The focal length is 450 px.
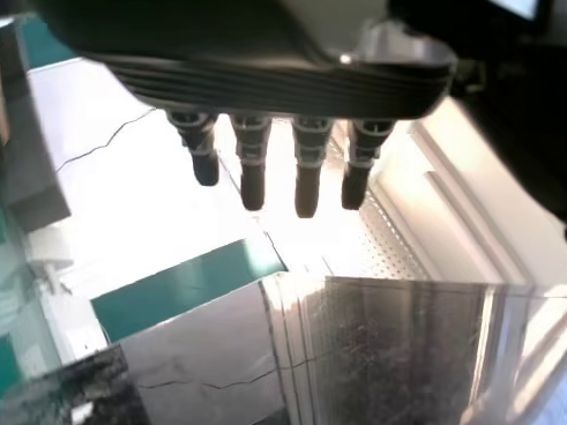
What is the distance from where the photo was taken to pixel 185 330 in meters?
0.287

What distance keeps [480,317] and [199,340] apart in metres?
0.165

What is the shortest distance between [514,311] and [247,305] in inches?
7.23

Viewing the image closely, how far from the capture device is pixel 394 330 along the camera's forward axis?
0.596 feet

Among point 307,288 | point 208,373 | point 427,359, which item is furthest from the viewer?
point 307,288

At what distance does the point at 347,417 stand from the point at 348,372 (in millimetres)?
30

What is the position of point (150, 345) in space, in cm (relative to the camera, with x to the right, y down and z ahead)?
(-8.8, 8.9, 27.9)

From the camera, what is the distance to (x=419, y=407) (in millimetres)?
122

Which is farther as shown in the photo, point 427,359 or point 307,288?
point 307,288

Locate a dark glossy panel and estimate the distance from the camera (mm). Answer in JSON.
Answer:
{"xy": [382, 366], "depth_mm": 155}

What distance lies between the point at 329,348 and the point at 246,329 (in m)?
0.075

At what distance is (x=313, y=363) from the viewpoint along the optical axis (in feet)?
0.584

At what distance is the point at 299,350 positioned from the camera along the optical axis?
19.7 centimetres

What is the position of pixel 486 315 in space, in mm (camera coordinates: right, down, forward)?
(79, 41, 161)

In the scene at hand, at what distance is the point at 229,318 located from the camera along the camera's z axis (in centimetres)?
28.4

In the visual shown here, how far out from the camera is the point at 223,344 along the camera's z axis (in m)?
0.237

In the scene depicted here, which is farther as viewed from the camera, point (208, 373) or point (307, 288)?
point (307, 288)

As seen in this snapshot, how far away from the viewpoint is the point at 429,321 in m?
0.176
